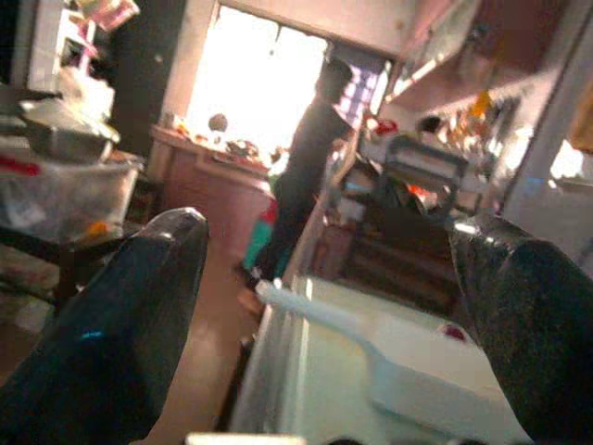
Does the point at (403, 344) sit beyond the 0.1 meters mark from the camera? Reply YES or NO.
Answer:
YES
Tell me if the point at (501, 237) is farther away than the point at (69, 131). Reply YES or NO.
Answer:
NO
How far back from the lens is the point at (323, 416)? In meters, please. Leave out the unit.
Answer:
0.287
